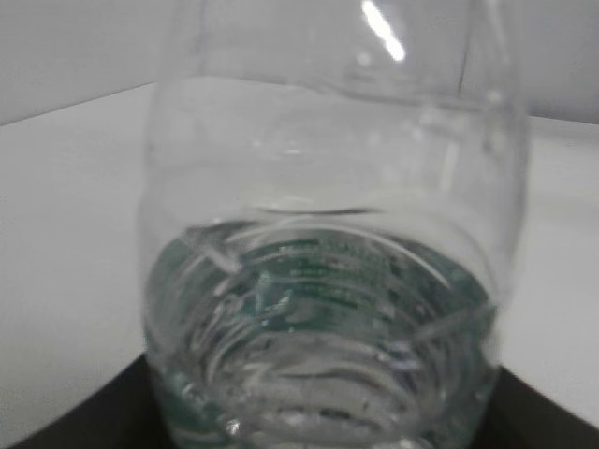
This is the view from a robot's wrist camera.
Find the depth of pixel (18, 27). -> Maybe 16.2 inches.
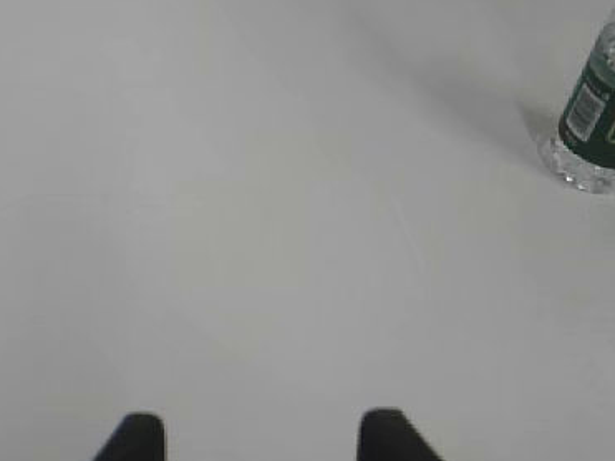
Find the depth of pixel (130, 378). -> Maybe 15.2 inches.
